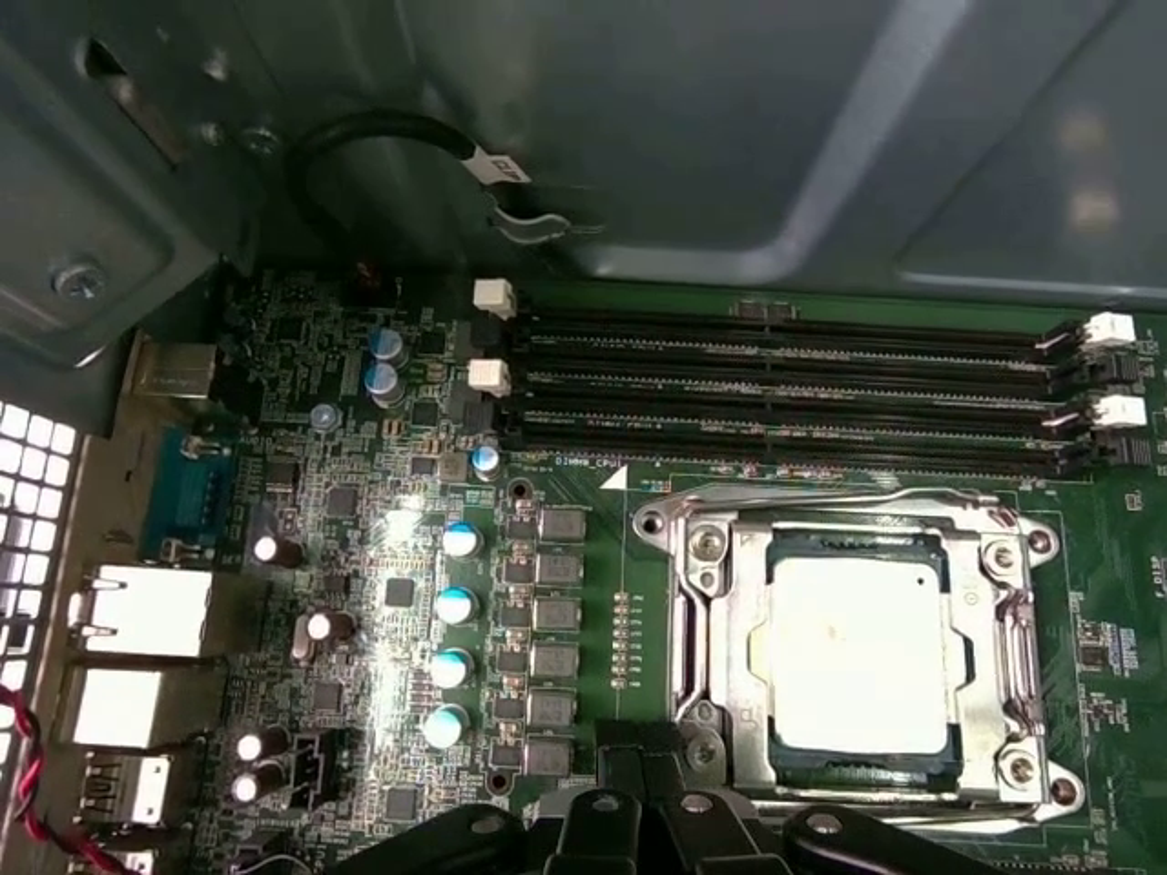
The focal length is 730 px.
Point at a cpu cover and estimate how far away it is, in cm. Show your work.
Position in the image: (728, 640)
Opposite edges: (669, 648), (1037, 656)
Span in the image = sqrt((1037 - 669)**2 + (656 - 648)**2) = 368 px
Actual span ~ 8.4 cm
Depth = focal length * actual span / span in the image = 730 * 8.4 / 368 = 16.7 cm
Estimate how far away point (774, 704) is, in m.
0.159
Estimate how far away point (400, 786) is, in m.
0.161
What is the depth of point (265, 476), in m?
0.176
